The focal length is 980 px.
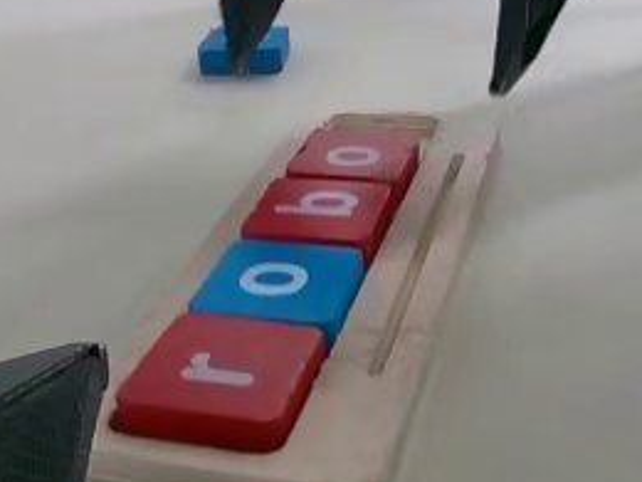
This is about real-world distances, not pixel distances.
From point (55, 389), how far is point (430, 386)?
10.1cm

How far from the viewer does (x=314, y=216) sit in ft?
0.686

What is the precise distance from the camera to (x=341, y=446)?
14.6 centimetres

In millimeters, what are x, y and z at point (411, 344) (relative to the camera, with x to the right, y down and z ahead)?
(15, 19, 170)

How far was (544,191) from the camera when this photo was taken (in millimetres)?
241

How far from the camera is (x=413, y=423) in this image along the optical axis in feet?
0.531

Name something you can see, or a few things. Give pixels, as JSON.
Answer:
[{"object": "small blue block", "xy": [272, 53]}]

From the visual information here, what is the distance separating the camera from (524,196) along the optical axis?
0.240 m

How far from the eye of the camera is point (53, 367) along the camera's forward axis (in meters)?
0.082

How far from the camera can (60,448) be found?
81 mm

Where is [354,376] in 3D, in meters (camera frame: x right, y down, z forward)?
(0.005, 0.023, 0.161)

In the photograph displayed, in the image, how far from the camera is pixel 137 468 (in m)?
0.146
